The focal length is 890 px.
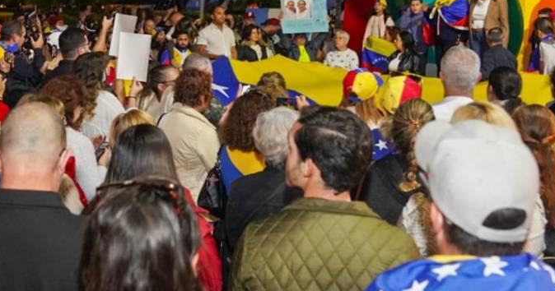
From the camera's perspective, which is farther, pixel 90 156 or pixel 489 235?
pixel 90 156

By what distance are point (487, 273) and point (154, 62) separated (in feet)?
38.2

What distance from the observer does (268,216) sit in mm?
3460

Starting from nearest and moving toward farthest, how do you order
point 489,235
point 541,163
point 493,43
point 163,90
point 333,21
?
point 489,235, point 541,163, point 163,90, point 493,43, point 333,21

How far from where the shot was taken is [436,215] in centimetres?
233

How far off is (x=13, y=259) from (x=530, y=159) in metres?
1.68

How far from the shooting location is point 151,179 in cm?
223

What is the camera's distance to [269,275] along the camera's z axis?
129 inches

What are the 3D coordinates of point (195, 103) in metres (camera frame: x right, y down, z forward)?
(-0.57, -0.29, 6.15)

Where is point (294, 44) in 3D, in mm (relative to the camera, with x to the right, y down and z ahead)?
(275, -1707, 15232)

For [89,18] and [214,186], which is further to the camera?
[89,18]

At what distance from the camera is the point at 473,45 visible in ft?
39.5

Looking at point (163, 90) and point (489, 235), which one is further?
point (163, 90)

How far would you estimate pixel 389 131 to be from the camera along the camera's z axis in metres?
5.48

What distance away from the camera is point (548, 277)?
2113 mm

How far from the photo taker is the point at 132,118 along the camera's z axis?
5.26 m

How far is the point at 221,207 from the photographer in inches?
224

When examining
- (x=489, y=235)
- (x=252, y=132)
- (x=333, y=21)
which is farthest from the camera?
(x=333, y=21)

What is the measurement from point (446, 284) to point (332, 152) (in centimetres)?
140

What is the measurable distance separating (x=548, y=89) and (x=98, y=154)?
532 centimetres

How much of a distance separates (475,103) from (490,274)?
2.53 m

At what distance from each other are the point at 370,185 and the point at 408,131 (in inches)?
15.6

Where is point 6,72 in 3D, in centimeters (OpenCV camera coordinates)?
(-282, -76, 907)
